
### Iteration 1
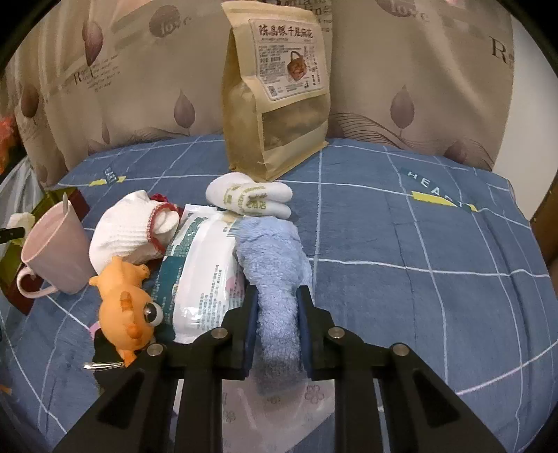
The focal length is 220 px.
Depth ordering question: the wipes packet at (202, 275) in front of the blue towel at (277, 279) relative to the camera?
No.
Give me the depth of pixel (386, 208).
~0.234 meters.

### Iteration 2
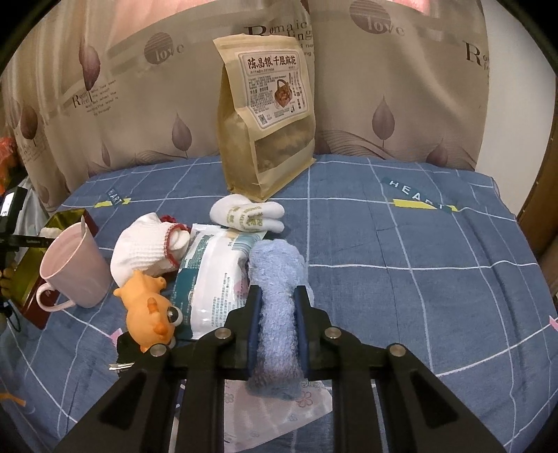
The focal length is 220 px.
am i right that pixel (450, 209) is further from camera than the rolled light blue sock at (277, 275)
Yes.
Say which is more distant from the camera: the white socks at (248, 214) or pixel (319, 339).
The white socks at (248, 214).
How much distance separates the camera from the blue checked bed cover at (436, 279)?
~0.194 meters.
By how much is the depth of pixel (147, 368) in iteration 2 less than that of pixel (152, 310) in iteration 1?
0.063 meters.
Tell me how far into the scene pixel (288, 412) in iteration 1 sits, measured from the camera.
~0.097 meters.

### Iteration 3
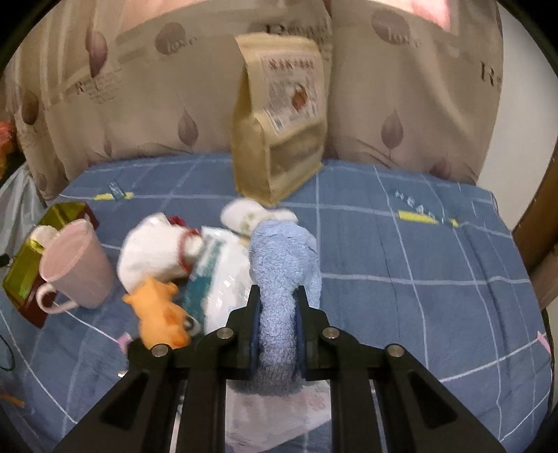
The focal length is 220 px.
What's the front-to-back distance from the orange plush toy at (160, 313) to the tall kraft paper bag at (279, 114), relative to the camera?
~0.112 meters.

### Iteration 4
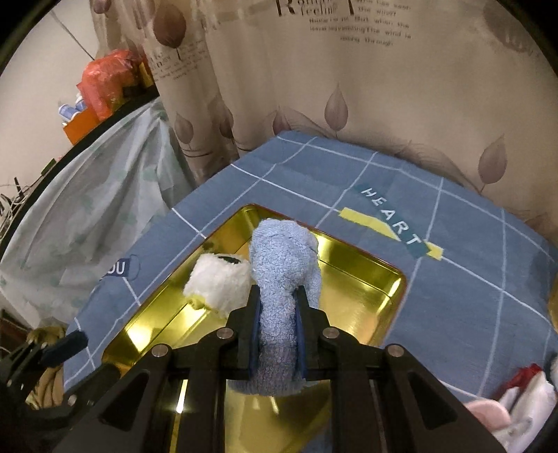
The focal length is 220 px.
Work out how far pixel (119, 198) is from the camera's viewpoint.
~0.525 meters.
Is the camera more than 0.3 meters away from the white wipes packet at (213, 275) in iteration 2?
No.
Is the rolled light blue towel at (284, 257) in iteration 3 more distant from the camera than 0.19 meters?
No.
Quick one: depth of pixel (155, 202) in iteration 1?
~0.165 meters.
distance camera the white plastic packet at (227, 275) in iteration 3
~0.189 meters.
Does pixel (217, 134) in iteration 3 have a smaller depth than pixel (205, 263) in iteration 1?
No.
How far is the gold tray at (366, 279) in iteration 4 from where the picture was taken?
~0.183 meters.
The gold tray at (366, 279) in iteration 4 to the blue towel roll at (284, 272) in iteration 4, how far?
~0.101 meters.
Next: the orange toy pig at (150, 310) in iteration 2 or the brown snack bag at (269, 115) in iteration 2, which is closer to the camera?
The orange toy pig.
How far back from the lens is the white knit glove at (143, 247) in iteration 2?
~0.182 meters.
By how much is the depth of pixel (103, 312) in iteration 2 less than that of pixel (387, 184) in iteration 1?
0.084 meters.
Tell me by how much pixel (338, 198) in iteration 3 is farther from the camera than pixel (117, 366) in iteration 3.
~0.186 meters.
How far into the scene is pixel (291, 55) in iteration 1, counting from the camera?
~0.199 meters.
